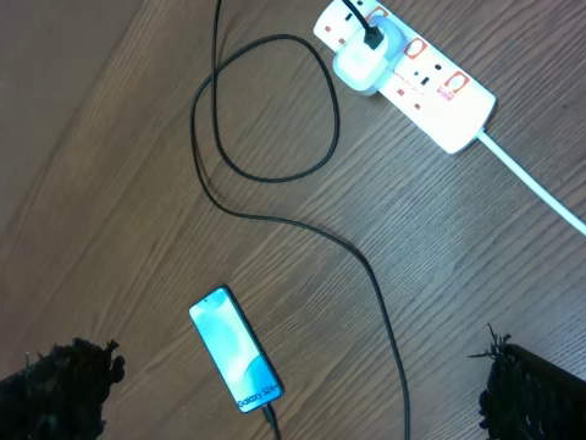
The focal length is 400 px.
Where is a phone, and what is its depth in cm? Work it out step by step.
Position in the image: (221, 323)
Opposite edges: (206, 296), (264, 404)
Apparent size = √((264 - 206)² + (404 - 296)²) = 123 px
Actual size ≈ 15.7 cm
Distance = focal length · actual size / apparent size = 400 · 15.7 / 123 = 51.1 cm
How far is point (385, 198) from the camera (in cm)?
43.4
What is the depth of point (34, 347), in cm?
70.9
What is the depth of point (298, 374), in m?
0.49
